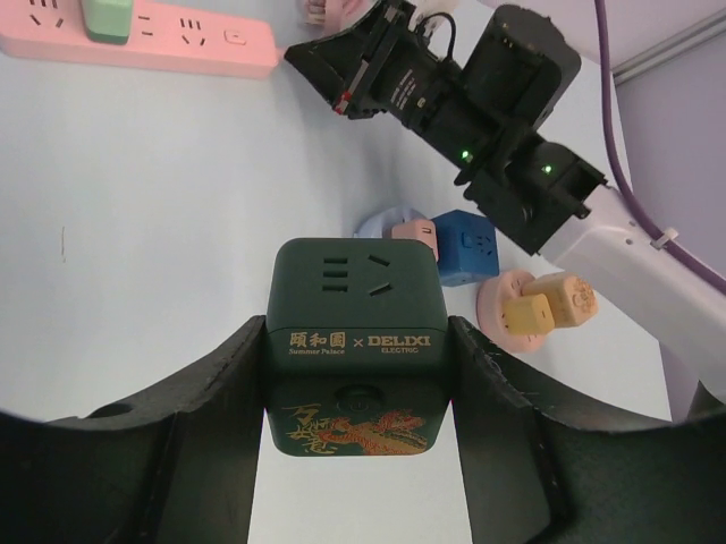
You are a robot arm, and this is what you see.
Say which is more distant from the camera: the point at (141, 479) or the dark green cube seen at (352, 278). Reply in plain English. The dark green cube seen at (352, 278) lies farther out.
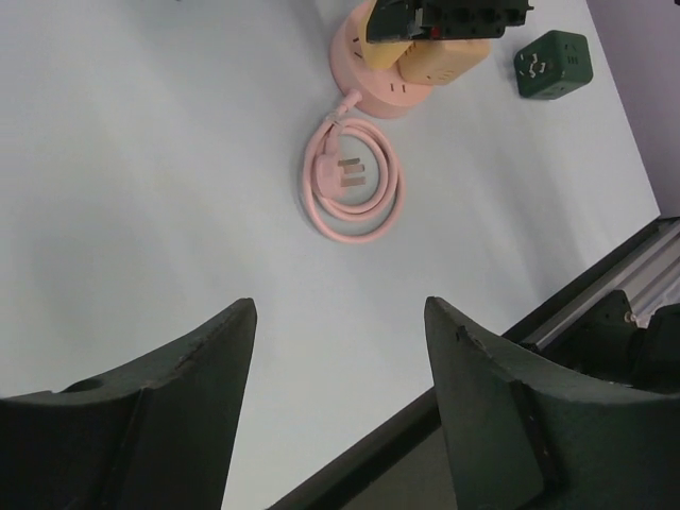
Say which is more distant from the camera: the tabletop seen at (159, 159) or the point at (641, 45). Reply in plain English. The point at (641, 45) lies farther out.
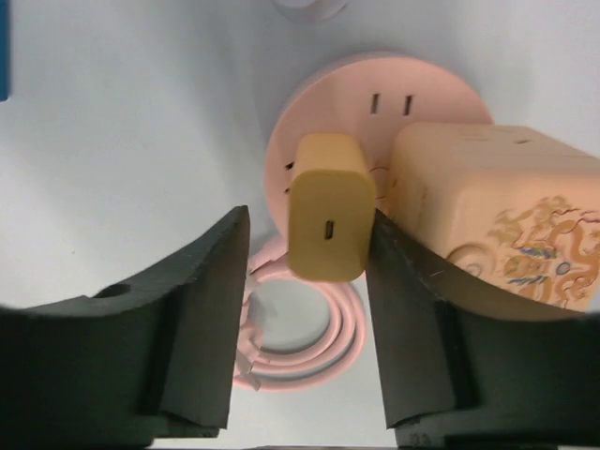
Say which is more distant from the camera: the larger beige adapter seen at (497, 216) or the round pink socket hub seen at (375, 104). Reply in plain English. The round pink socket hub lies farther out.
